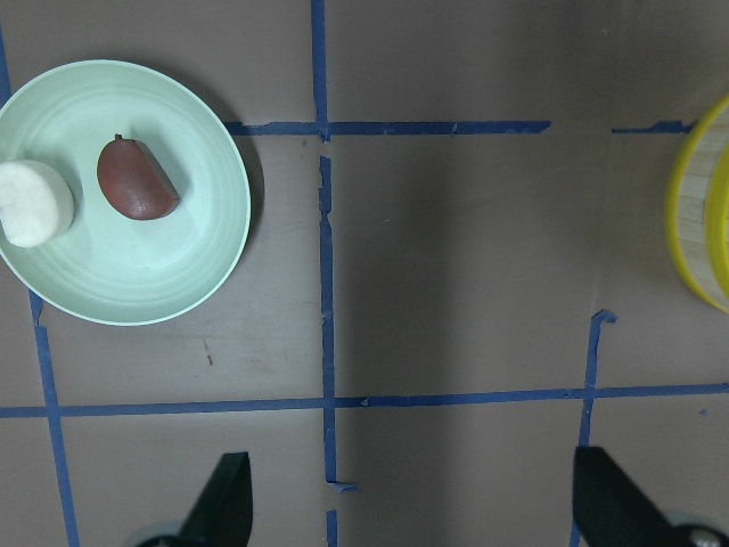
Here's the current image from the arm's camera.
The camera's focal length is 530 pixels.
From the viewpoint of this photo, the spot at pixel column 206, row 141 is 41.0 cm away.
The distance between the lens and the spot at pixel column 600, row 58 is 42.3 cm.
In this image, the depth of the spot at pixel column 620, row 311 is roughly 47.5 cm.
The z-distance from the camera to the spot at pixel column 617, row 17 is 41.6 cm.
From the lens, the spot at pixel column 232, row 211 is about 42.1 cm away.
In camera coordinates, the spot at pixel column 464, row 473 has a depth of 50.6 cm.
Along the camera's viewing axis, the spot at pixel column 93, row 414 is 47.0 cm out.
